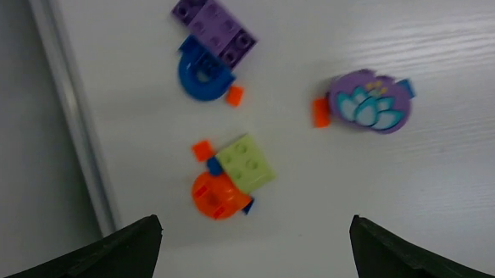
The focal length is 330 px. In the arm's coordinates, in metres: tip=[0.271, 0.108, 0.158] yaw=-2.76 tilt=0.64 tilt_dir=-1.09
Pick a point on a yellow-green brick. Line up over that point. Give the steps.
Yellow-green brick: at (247, 160)
Where the gripper would land: (274, 163)
Gap right in the image ~ -0.021 m
Gap up in the image ~ 0.006 m
Image right, in the arm's axes = (cos(yaw), sin(yaw)) = (cos(-2.76), sin(-2.76)) = (-0.928, -0.372)
Image up, in the arm's axes = (-sin(yaw), cos(yaw)) = (0.372, -0.928)
Move = gap right * image right + gap up * image up = -0.021 * (-0.928, -0.372) + 0.006 * (0.372, -0.928) = (0.022, 0.002) m
New position = tip + move = (0.271, 0.108) + (0.022, 0.002) = (0.293, 0.110) m
Length of the move = sqrt(0.022**2 + 0.002**2) = 0.022 m
Lined up before moving (within 0.02 m)? 0.022 >= 0.02, so no
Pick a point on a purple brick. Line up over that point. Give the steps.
Purple brick: at (214, 25)
Where the gripper would land: (274, 163)
Gap right in the image ~ -0.043 m
Gap up in the image ~ 0.110 m
Image right, in the arm's axes = (cos(yaw), sin(yaw)) = (cos(-2.76), sin(-2.76)) = (-0.928, -0.372)
Image up, in the arm's axes = (-sin(yaw), cos(yaw)) = (0.372, -0.928)
Move = gap right * image right + gap up * image up = -0.043 * (-0.928, -0.372) + 0.110 * (0.372, -0.928) = (0.081, -0.086) m
New position = tip + move = (0.271, 0.108) + (0.081, -0.086) = (0.352, 0.022) m
Length of the move = sqrt(0.081**2 + (-0.086)**2) = 0.118 m
Lined up before moving (within 0.02 m)? 0.118 >= 0.02, so no
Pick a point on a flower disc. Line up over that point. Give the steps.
Flower disc: at (368, 102)
Where the gripper would land: (274, 163)
Gap right in the image ~ 0.072 m
Gap up in the image ~ 0.053 m
Image right, in the arm's axes = (cos(yaw), sin(yaw)) = (cos(-2.76), sin(-2.76)) = (-0.928, -0.372)
Image up, in the arm's axes = (-sin(yaw), cos(yaw)) = (0.372, -0.928)
Move = gap right * image right + gap up * image up = 0.072 * (-0.928, -0.372) + 0.053 * (0.372, -0.928) = (-0.047, -0.076) m
New position = tip + move = (0.271, 0.108) + (-0.047, -0.076) = (0.224, 0.032) m
Length of the move = sqrt((-0.047)**2 + (-0.076)**2) = 0.089 m
Lined up before moving (within 0.02 m)? 0.089 >= 0.02, so no
